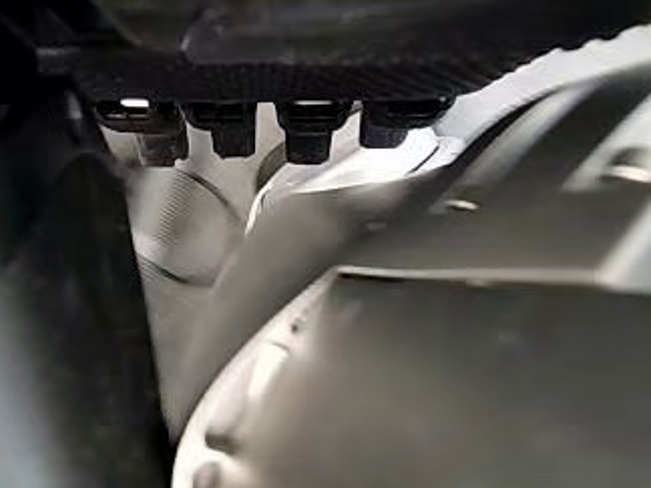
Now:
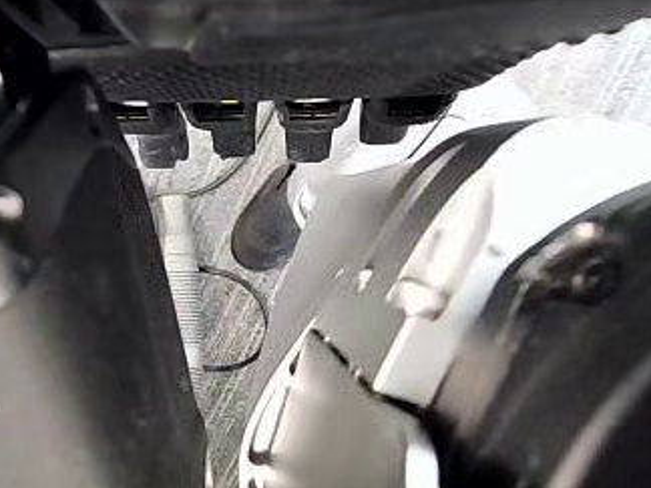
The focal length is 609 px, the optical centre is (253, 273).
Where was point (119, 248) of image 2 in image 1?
on the gripper
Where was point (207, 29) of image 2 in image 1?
on the gripper
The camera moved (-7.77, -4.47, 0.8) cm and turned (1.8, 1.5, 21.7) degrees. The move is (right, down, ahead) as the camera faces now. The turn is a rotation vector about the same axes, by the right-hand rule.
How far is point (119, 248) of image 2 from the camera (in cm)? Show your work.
In image 1: it moves with the camera, so can't triangulate
Depth by eye ≈ 6.0 cm
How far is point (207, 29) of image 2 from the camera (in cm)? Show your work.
In image 1: it moves with the camera, so can't triangulate
Depth by eye ≈ 5.5 cm
